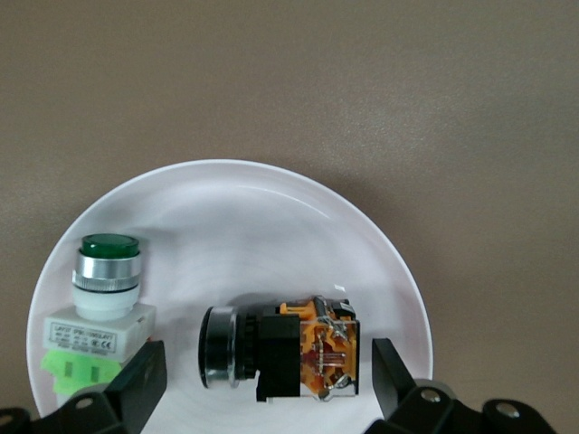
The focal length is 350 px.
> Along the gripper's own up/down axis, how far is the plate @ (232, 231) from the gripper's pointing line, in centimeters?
up by 5.3
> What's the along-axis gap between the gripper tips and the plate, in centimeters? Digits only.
1.0
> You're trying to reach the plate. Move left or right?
left
